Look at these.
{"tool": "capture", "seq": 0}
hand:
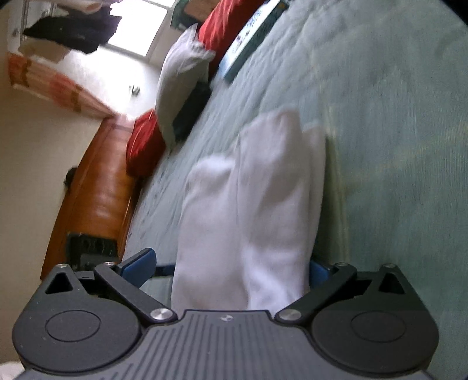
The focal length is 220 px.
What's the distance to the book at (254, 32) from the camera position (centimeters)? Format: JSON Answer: {"value_cm": 39}
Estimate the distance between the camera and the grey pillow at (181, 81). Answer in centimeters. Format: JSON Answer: {"value_cm": 67}
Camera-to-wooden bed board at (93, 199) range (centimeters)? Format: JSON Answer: {"value_cm": 136}
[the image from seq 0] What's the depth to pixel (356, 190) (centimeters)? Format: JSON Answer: {"value_cm": 12}
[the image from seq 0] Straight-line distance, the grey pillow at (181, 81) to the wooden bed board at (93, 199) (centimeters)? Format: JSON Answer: {"value_cm": 112}
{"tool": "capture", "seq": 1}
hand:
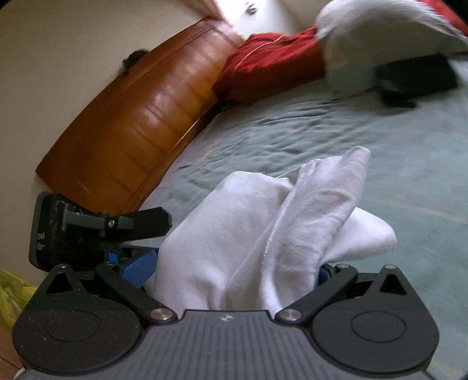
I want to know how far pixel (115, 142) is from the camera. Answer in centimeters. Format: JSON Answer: {"value_cm": 93}
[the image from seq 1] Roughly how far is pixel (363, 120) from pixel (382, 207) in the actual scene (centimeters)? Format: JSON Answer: {"value_cm": 22}
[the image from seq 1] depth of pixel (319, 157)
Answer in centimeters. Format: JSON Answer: {"value_cm": 38}
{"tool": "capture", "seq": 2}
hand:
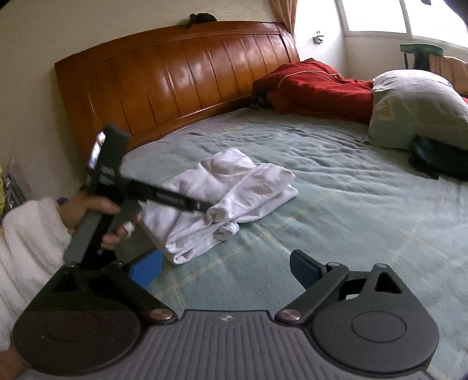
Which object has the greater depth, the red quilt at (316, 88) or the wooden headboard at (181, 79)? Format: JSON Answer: {"value": "wooden headboard"}
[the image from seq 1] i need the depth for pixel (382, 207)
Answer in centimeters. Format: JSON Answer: {"value_cm": 23}
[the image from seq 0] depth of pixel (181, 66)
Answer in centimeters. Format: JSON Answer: {"value_cm": 65}
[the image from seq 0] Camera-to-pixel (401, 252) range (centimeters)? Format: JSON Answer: {"value_cm": 9}
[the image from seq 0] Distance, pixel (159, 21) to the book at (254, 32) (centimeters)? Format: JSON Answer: {"value_cm": 229}
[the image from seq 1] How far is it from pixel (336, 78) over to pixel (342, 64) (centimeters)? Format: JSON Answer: {"value_cm": 4}
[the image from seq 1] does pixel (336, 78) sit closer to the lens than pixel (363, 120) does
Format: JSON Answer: {"value": false}
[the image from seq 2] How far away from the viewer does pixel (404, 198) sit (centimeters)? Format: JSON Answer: {"value_cm": 29}
